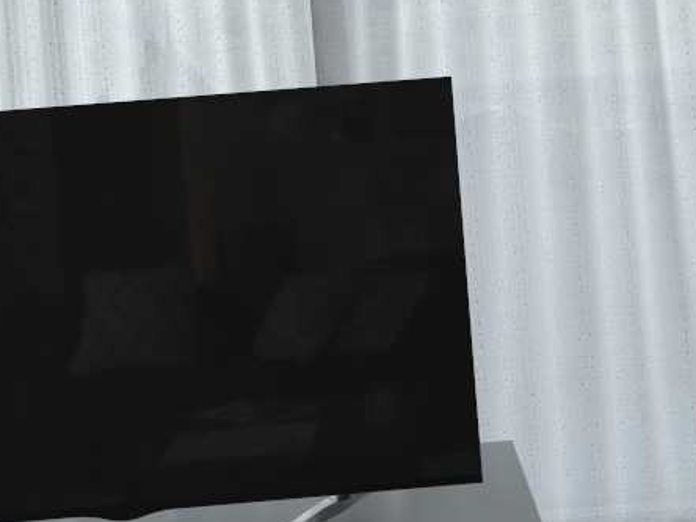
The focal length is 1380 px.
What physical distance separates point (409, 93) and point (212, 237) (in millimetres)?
418

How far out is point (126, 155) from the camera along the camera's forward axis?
2388mm

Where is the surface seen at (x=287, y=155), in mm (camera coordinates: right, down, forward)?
(-103, -181, 2376)

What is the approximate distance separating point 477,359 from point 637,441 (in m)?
0.49

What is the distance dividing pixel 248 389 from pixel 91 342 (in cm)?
28

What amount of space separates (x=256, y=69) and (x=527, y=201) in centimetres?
81

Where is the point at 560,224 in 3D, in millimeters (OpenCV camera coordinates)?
(572, -97, 3703)

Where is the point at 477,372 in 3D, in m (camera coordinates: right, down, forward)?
(0.35, 0.29, 3.71)

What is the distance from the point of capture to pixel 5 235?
241cm

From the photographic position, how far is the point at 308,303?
240 centimetres

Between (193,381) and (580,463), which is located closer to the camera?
(193,381)

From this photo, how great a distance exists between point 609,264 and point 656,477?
1.92 ft

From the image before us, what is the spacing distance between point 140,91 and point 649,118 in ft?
4.49

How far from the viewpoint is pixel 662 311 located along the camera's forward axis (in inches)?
146

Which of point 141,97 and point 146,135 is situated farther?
point 141,97

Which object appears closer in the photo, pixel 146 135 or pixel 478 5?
pixel 146 135

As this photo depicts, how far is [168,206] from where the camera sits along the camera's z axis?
94.2 inches

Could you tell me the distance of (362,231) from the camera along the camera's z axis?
2.38 m

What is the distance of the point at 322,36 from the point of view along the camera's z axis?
367 centimetres

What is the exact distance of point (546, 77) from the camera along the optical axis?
3679 millimetres

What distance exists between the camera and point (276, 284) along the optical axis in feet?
7.86
